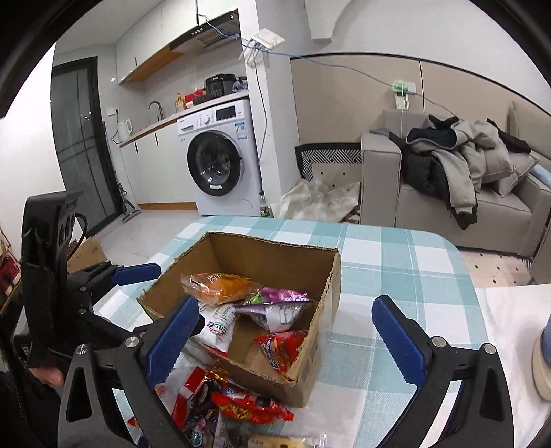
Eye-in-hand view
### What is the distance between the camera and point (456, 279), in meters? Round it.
approximately 0.32 m

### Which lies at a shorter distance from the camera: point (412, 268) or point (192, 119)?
point (412, 268)

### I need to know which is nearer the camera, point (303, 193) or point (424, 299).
point (424, 299)

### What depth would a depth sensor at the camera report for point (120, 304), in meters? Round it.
approximately 0.36 m

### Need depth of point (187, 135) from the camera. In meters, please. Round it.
approximately 1.59 m

